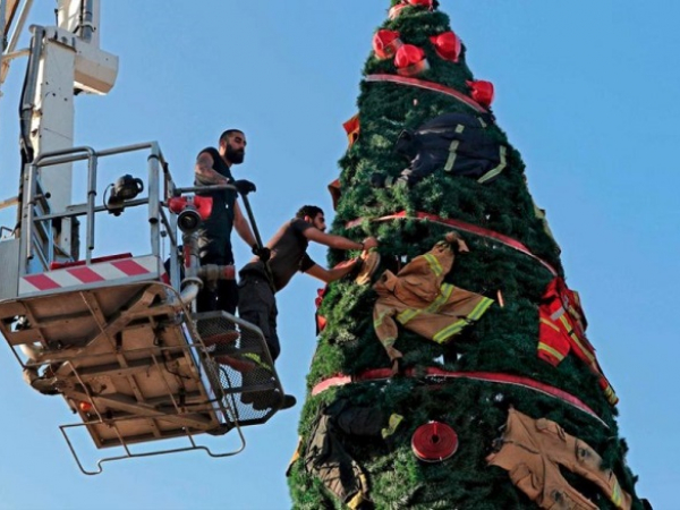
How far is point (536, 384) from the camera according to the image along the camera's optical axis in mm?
16588

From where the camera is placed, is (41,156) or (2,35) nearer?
(41,156)

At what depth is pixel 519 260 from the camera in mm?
17557

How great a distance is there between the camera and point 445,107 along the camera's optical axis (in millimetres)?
19116

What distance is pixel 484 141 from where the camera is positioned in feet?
60.7

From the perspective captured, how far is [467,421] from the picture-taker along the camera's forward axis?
16147mm

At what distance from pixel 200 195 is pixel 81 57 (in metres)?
3.82

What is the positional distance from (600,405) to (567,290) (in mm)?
1358

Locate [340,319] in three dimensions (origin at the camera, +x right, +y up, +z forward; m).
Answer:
(0.01, -0.65, 17.58)

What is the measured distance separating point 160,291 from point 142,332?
2.21 feet

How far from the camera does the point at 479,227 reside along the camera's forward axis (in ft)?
58.2

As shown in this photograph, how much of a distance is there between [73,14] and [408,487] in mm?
7977

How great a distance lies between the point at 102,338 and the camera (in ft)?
52.5

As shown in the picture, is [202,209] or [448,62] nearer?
[202,209]

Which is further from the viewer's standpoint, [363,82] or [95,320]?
[363,82]

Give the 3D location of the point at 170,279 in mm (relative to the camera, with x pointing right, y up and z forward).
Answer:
(-1580, -227, 16023)

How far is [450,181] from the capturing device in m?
18.0

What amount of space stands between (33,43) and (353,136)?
3840 mm

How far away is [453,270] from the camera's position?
17.4 m

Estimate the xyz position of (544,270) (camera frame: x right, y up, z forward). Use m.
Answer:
(2.11, -0.16, 17.73)

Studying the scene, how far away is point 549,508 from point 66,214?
5.34 metres
